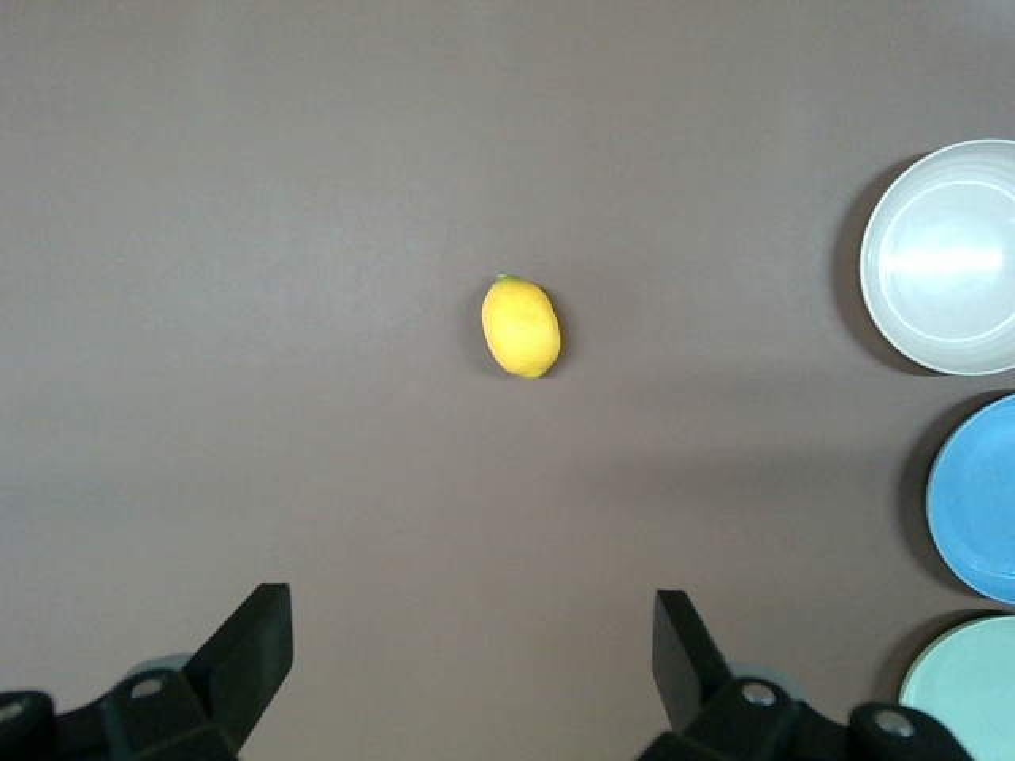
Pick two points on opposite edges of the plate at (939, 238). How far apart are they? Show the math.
True size ≈ 18.4 cm
Edges: (937, 152), (937, 370)
Size in pixels = 370 - 152 = 218 px
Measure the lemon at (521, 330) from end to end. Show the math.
True size ≈ 9.1 cm
Edges: (503, 274), (537, 376)
Size in pixels = √((537 - 503)² + (376 - 274)²) = 108 px
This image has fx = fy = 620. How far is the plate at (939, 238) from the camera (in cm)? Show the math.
Distance = focal length · true size / size in pixels = 620 · 18.4 / 218 = 52.3 cm
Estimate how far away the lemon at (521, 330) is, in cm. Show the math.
Distance = focal length · true size / size in pixels = 620 · 9.1 / 108 = 52.2 cm
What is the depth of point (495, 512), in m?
0.582
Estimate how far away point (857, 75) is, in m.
0.526
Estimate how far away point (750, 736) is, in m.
0.093
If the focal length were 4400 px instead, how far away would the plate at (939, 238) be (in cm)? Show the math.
Distance = focal length · true size / size in pixels = 4400 · 18.4 / 218 = 371.4 cm
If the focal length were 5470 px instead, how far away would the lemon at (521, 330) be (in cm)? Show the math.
Distance = focal length · true size / size in pixels = 5470 · 9.1 / 108 = 460.9 cm
